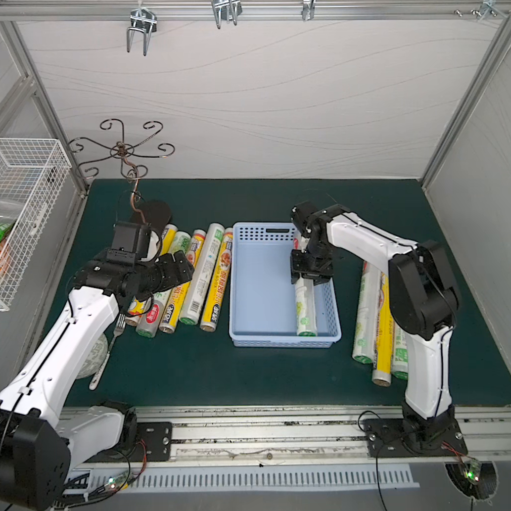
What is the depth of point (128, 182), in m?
0.930
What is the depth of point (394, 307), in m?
0.584
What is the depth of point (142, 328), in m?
0.866
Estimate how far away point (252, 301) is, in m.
0.941
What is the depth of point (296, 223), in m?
0.850
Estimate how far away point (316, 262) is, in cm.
83.6
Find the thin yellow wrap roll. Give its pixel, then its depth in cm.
(212, 309), 90.2 cm
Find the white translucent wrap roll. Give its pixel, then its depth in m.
(190, 316), 0.888 m
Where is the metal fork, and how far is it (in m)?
(121, 321), 0.910 m
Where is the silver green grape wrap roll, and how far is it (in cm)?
(152, 324), 87.7 cm
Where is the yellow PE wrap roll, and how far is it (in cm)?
(178, 298), 92.1 cm
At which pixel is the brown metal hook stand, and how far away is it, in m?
(123, 152), 0.862 m
